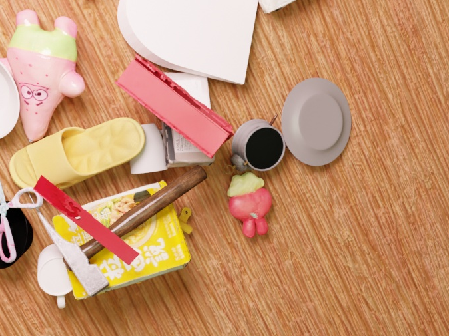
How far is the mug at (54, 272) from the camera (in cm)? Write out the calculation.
Edges: (42, 249), (64, 307)
Actual size parallel to the image plane ≈ 11.8 cm
Size in the image = √((64 − 42)² + (307 − 249)²) = 62 px
Focal length ≈ 610 px
Depth = focal length × actual size ÷ size in the image = 610 × 11.8 ÷ 62 = 116.1 cm
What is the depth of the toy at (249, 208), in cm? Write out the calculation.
Edges: (249, 171), (249, 237)
Actual size parallel to the image plane ≈ 13.2 cm
Size in the image = 237 − 171 = 66 px
Depth = focal length × actual size ÷ size in the image = 610 × 13.2 ÷ 66 = 122.0 cm
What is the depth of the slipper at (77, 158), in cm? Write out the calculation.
Edges: (12, 180), (141, 125)
Actual size parallel to the image plane ≈ 25.5 cm
Size in the image = √((141 − 12)² + (180 − 125)²) = 140 px
Depth = focal length × actual size ÷ size in the image = 610 × 25.5 ÷ 140 = 111.1 cm
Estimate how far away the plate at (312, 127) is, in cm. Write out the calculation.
Edges: (316, 77), (316, 166)
Actual size parallel to the image plane ≈ 17.9 cm
Size in the image = 166 − 77 = 89 px
Depth = focal length × actual size ÷ size in the image = 610 × 17.9 ÷ 89 = 122.7 cm
